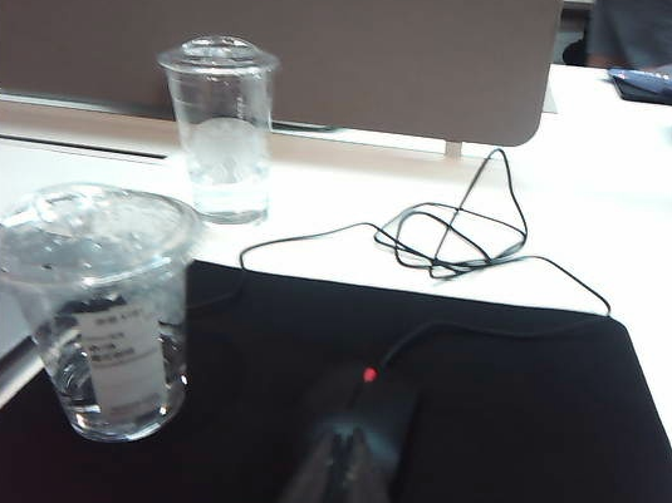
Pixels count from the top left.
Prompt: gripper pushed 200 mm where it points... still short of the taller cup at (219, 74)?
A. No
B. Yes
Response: B

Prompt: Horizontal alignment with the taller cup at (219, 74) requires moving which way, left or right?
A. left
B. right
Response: A

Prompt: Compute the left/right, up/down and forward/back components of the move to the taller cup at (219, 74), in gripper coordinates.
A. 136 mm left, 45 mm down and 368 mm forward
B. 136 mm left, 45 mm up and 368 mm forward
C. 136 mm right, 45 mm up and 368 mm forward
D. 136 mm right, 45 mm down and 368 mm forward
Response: A

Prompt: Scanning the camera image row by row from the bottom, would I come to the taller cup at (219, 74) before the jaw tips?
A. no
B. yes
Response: A

